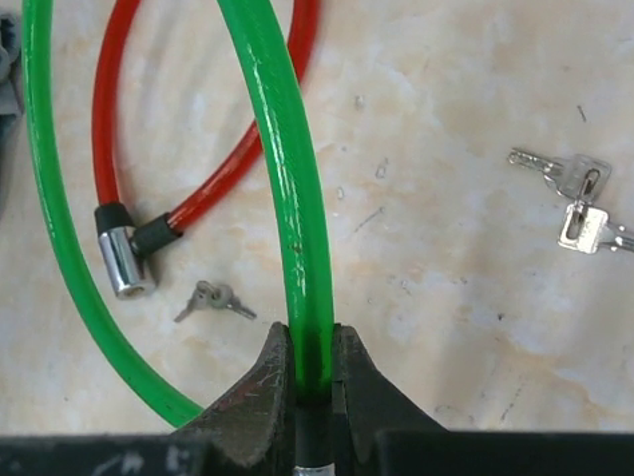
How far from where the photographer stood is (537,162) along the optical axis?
0.22 metres

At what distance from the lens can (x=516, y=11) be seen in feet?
0.77

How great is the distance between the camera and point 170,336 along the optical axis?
31.8 centimetres

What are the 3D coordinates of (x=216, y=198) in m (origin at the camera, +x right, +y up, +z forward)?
(-0.058, 0.022, 0.305)

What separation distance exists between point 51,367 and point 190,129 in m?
0.20

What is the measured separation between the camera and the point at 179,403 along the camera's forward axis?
19.4cm

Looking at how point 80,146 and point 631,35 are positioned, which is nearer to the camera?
point 631,35

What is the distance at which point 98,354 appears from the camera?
35.0 cm

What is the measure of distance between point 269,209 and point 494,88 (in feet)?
0.43

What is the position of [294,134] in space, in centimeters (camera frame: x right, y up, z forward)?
(-0.5, 2.5, 13.1)

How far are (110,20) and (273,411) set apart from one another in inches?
14.03

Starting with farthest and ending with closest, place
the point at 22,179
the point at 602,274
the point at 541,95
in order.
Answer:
1. the point at 22,179
2. the point at 541,95
3. the point at 602,274

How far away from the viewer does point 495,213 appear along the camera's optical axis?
0.23 meters

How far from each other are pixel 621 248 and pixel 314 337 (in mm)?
140

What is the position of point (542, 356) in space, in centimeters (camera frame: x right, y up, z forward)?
(9.3, -4.9, 21.0)

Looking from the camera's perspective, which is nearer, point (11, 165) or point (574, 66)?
point (574, 66)

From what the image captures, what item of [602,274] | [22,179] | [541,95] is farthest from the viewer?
[22,179]

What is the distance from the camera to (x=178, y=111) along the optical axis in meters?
0.34

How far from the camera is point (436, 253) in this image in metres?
0.24

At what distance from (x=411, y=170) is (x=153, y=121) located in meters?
0.18

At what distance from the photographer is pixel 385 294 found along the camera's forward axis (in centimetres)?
24.9

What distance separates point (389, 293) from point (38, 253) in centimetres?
28.5
